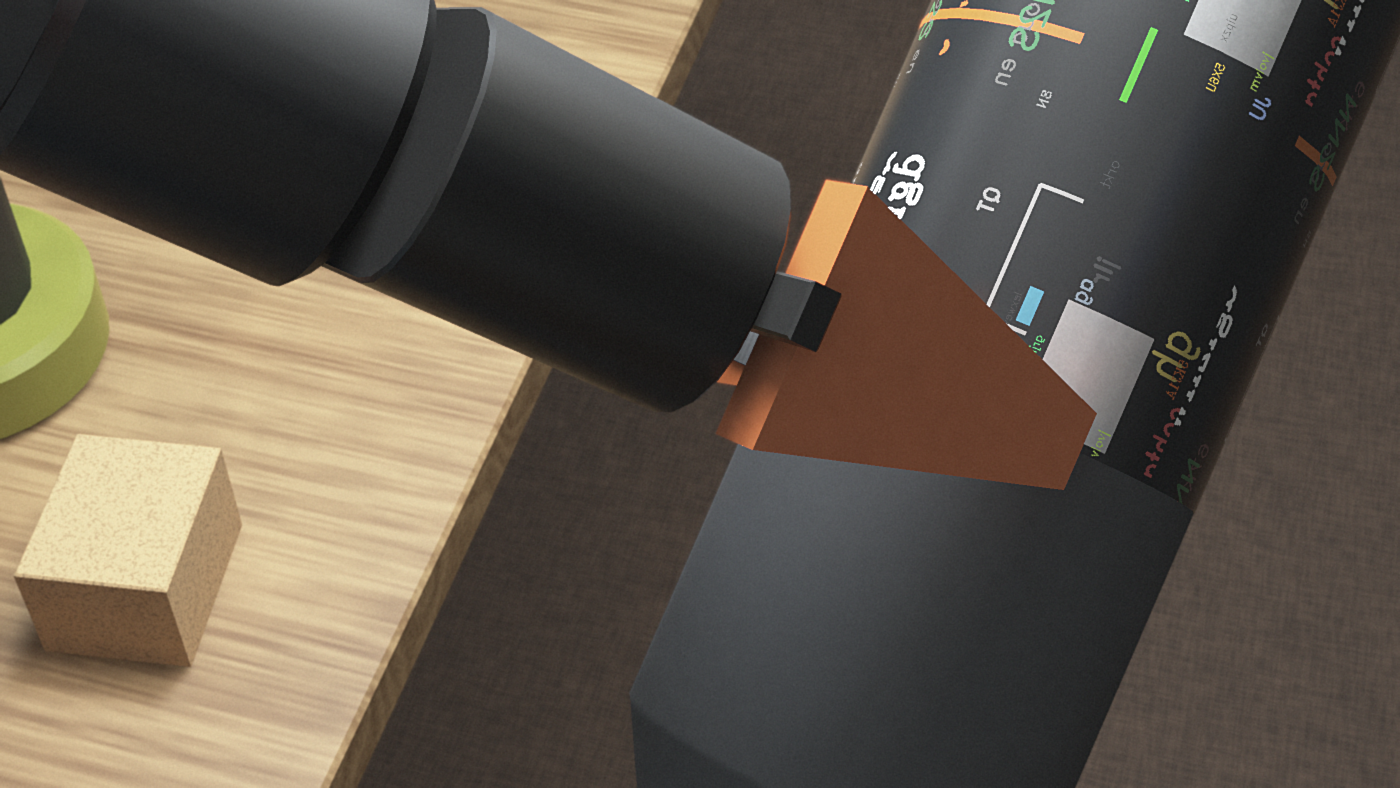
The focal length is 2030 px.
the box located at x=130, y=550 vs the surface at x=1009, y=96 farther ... The box located at x=130, y=550.
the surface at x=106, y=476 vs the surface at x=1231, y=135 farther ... The surface at x=106, y=476.
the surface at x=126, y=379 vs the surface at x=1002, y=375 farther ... The surface at x=126, y=379.
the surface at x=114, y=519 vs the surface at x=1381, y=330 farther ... The surface at x=1381, y=330.
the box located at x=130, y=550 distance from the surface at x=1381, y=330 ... 1481 mm.
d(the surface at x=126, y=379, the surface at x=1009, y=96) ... 505 mm.
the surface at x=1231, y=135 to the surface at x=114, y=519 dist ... 443 mm.
